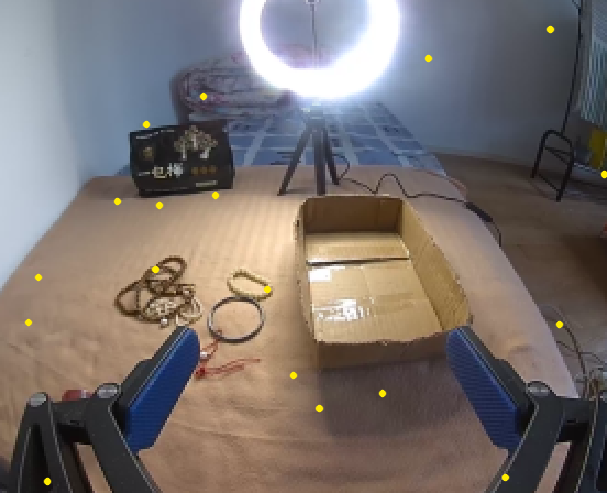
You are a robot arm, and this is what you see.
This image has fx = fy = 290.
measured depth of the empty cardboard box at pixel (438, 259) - 13.5 inches
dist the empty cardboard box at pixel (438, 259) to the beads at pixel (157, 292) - 14.9 inches
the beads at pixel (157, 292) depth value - 14.6 inches
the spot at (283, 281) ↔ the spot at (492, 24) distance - 77.4 inches
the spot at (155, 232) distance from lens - 19.6 inches
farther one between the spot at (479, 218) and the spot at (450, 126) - the spot at (450, 126)
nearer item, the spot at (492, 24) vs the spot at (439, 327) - the spot at (439, 327)
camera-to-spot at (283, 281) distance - 15.7 inches
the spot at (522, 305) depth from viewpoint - 13.4 inches
